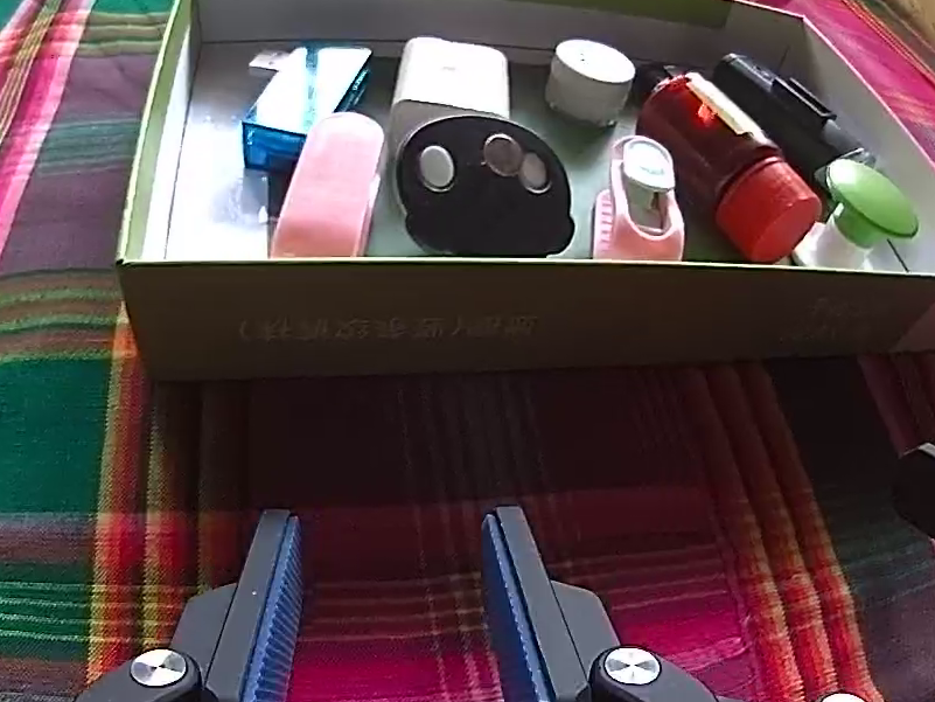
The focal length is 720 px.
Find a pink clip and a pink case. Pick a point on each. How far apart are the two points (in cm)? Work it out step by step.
Pink clip: at (636, 164), depth: about 17.3 cm
Pink case: at (326, 212), depth: about 15.0 cm
Offset across the image: about 7.9 cm
Depth offset = 17.3 - 15.0 = 2.3 cm
Distance = sqrt(offset across the image^2 + depth offset^2) = sqrt(7.9^2 + 2.3^2) = 8.2 cm
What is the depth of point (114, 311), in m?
0.159
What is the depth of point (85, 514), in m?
0.130
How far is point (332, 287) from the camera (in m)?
0.129
